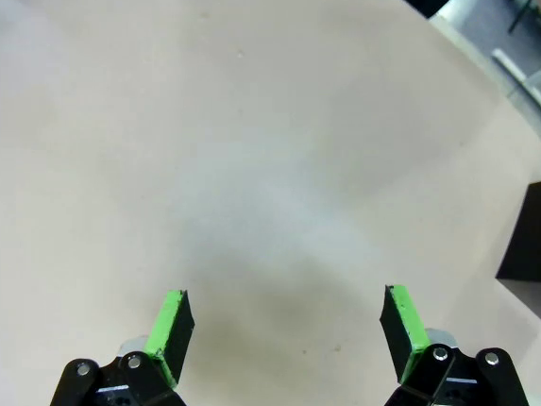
camera range to the point at (x=268, y=136) - 261 millimetres.
camera range to the point at (x=134, y=178) - 244 millimetres.
camera range to the point at (x=413, y=115) - 281 millimetres.
camera range to the point at (x=106, y=172) - 242 millimetres.
camera range to the point at (x=229, y=226) - 250 millimetres.
